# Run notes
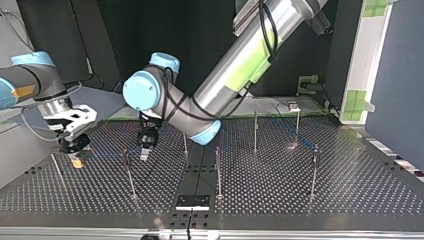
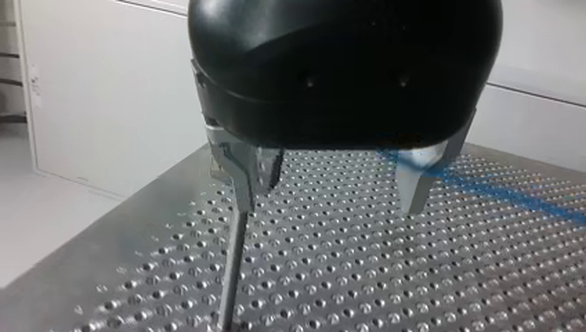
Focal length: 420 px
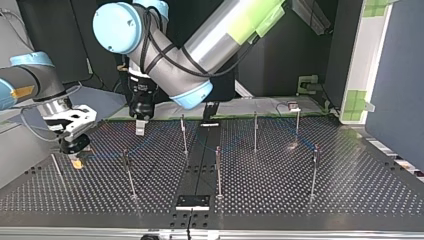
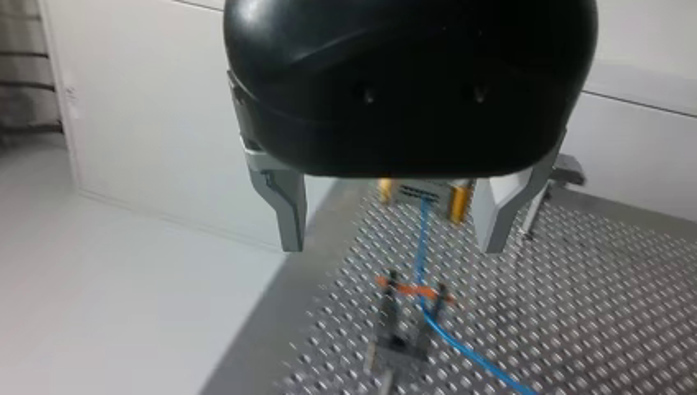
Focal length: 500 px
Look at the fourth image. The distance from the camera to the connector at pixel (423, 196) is 35.6 centimeters.
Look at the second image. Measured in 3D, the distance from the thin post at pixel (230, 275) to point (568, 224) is 42.6 centimeters.
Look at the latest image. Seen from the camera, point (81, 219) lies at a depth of 163.5 centimeters.
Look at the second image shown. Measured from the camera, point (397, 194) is 46.8 centimeters away.
